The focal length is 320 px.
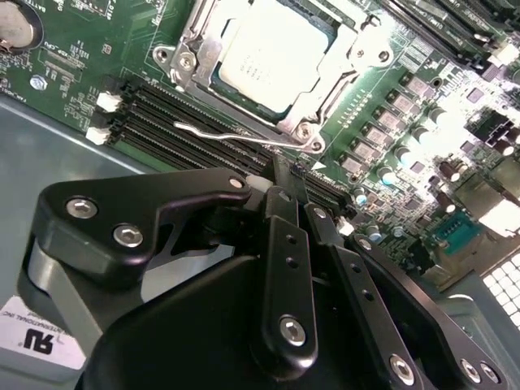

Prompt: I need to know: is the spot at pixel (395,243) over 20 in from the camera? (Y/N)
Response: N

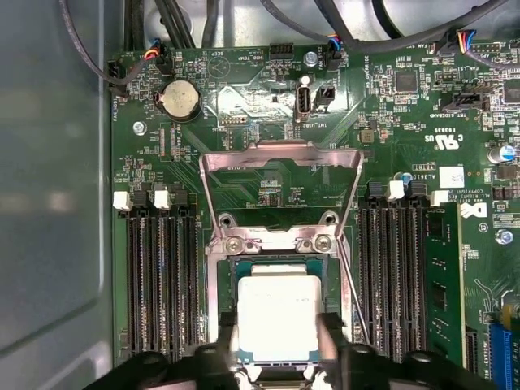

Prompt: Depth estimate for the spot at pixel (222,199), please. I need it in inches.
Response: 6.9 in

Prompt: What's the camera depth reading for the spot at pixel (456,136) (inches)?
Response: 6.8 in

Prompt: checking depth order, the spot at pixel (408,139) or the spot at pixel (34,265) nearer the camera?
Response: The spot at pixel (34,265)

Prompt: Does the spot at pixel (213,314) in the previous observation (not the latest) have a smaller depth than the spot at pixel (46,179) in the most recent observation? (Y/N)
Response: Y

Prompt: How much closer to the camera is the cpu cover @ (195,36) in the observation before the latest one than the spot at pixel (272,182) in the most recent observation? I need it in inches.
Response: 1.0 in

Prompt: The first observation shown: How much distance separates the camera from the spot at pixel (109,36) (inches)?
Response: 6.1 in

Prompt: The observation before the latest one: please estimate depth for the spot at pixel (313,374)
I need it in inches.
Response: 2.5 in

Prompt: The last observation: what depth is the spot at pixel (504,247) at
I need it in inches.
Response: 6.7 in

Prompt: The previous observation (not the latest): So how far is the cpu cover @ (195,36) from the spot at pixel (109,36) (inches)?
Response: 1.7 in

